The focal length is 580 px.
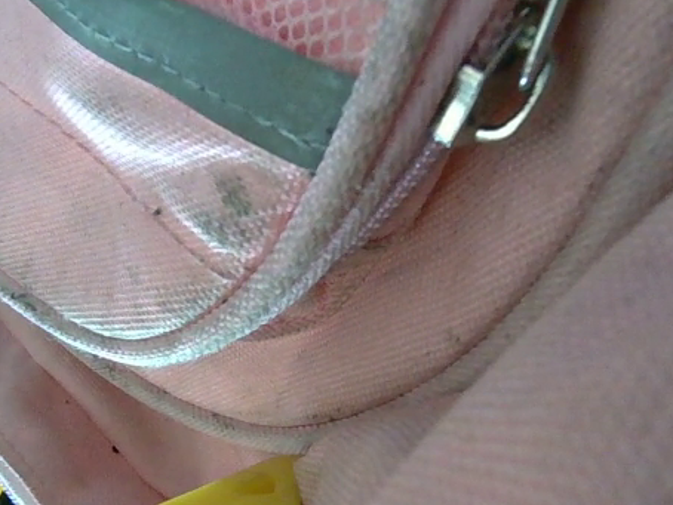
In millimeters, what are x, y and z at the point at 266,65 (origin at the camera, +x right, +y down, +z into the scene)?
(-9, -23, 71)

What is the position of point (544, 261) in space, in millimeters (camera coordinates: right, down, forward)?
(24, 1, 68)

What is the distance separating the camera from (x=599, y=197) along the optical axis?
65mm

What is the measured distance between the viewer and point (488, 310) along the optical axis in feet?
0.237

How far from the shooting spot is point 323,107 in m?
0.068

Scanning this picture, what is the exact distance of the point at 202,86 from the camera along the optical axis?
7.3 cm

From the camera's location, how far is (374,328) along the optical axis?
8.3 centimetres

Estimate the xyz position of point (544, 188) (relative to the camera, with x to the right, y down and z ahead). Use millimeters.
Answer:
(24, -7, 69)

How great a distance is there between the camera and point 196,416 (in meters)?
0.102

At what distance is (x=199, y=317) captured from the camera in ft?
0.264

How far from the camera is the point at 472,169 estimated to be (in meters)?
0.075

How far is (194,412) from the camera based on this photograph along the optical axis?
10.3cm
